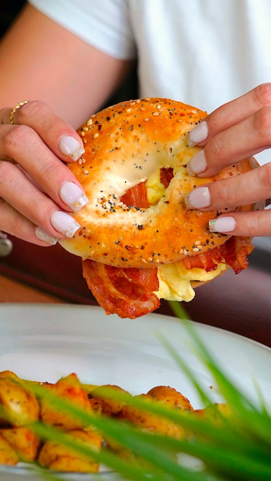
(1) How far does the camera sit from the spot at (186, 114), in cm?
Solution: 57.4 centimeters
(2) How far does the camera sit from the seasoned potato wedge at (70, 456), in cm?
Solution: 42.8 centimeters
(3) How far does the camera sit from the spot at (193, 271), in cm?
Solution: 58.4 centimeters
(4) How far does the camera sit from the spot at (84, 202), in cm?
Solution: 56.0 centimeters
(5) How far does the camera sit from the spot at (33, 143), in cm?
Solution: 60.5 centimeters
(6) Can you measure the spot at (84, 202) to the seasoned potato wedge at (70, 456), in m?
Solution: 0.199 meters
